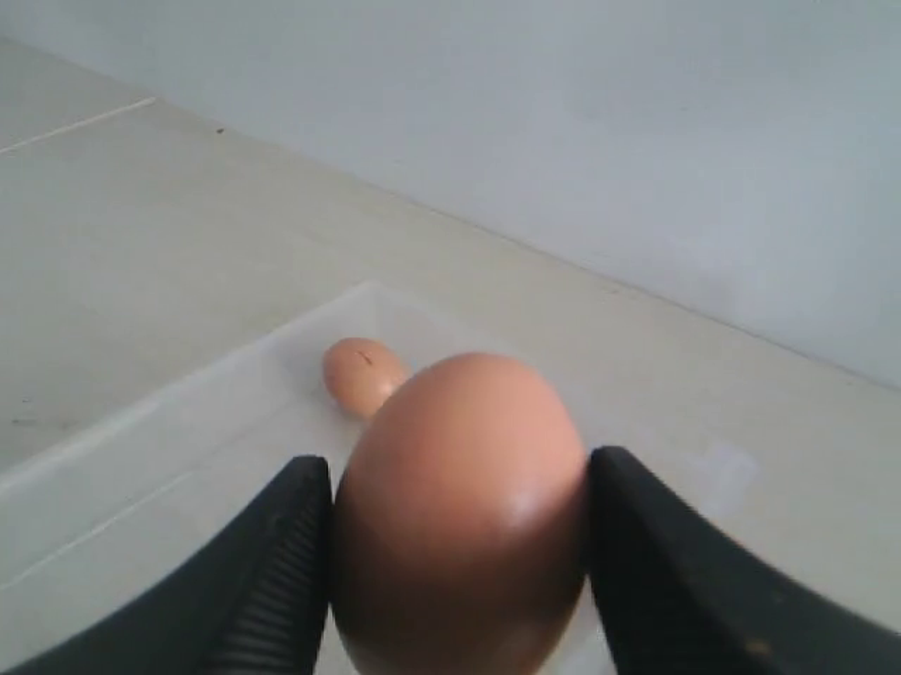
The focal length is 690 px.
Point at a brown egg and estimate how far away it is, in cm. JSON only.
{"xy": [458, 577], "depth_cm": 9.3}
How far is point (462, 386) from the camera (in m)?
0.108
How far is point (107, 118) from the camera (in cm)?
75.4
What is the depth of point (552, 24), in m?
0.463
